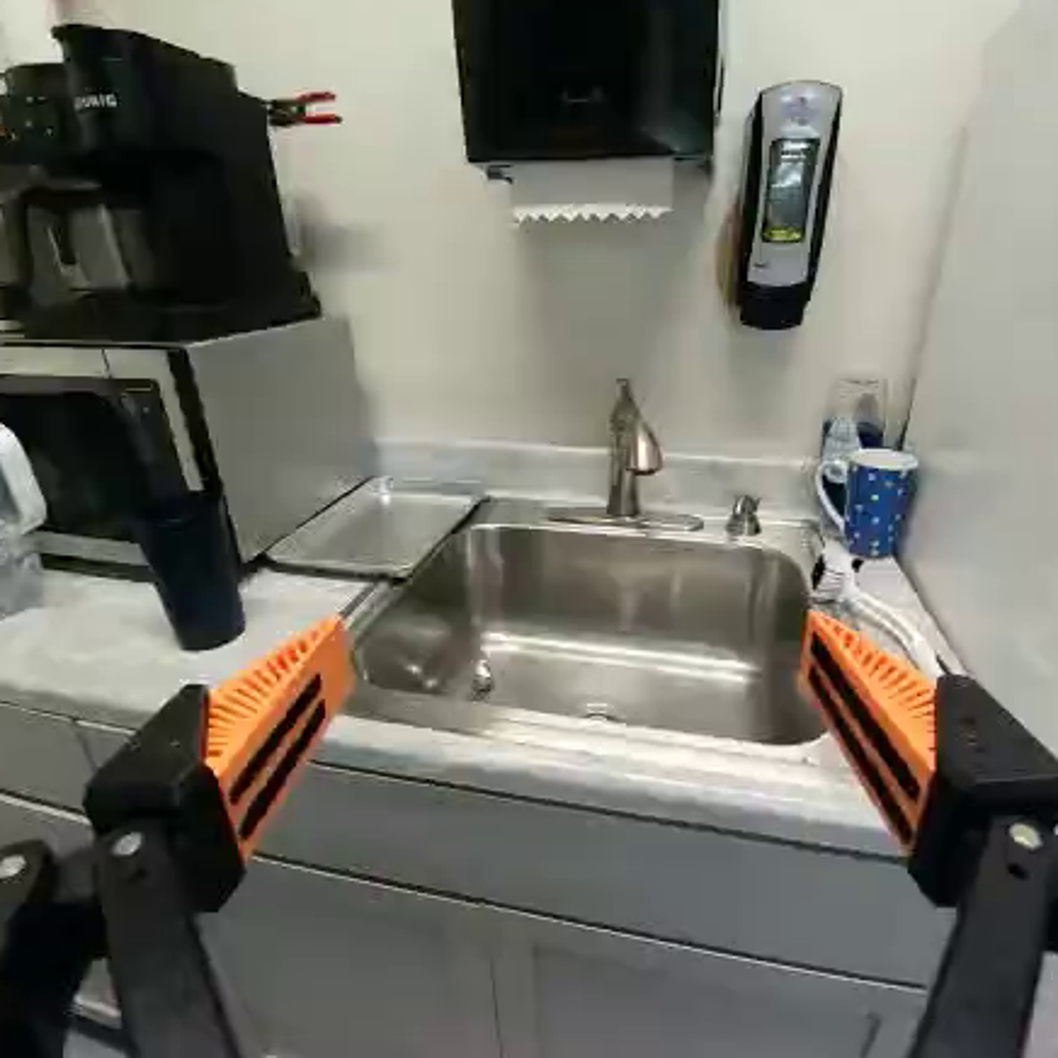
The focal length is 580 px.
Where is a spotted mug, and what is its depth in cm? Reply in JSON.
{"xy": [879, 505], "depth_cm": 80.2}
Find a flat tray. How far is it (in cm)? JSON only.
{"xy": [370, 532], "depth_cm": 93.6}
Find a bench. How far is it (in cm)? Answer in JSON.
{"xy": [52, 644], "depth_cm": 68.2}
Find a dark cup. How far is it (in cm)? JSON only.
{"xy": [195, 573], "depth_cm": 63.1}
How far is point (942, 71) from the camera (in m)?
0.719
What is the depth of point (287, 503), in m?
0.866
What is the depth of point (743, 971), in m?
0.553
